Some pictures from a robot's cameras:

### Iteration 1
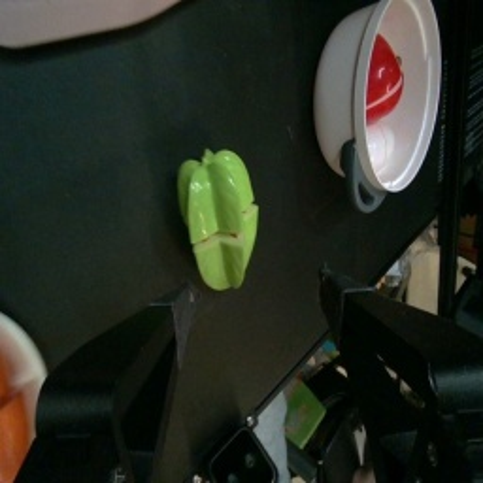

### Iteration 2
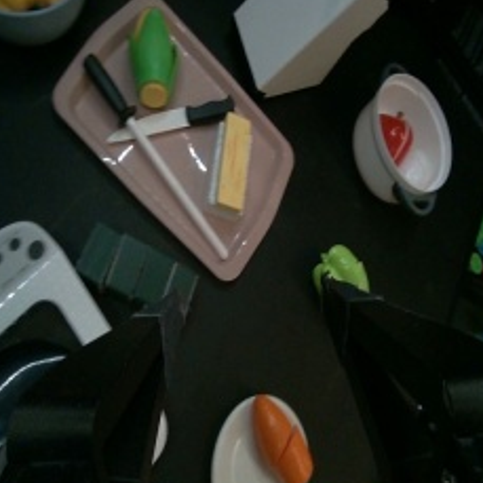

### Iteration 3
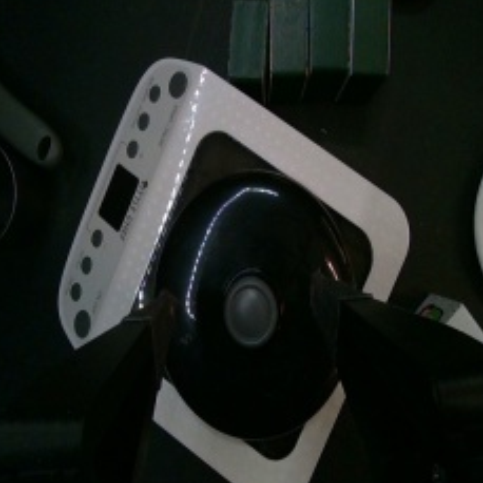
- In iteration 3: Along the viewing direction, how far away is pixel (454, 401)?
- It's roughly 3 inches from the lens.
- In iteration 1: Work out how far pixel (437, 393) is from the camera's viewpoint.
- 3 inches from the camera.
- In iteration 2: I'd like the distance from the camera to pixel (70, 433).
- Its depth is about 3 inches.
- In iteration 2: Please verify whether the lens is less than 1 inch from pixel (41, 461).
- No.
